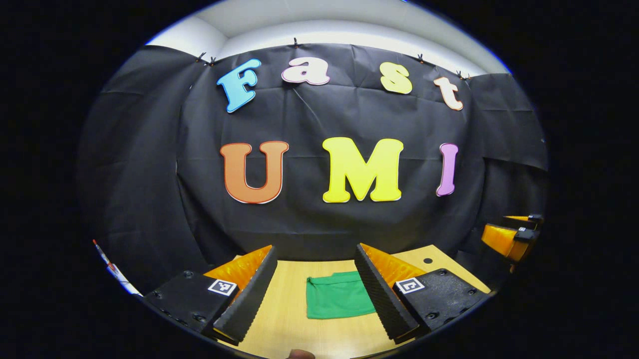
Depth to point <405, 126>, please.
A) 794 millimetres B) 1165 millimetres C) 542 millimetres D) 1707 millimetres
C) 542 millimetres
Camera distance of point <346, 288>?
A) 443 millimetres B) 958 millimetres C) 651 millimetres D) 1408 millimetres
A) 443 millimetres
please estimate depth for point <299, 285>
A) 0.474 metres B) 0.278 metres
A) 0.474 metres
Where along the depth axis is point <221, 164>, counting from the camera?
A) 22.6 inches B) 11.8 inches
A) 22.6 inches
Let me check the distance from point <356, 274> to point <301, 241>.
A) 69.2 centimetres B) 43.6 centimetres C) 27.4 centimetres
C) 27.4 centimetres
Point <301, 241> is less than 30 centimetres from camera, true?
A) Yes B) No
B) No
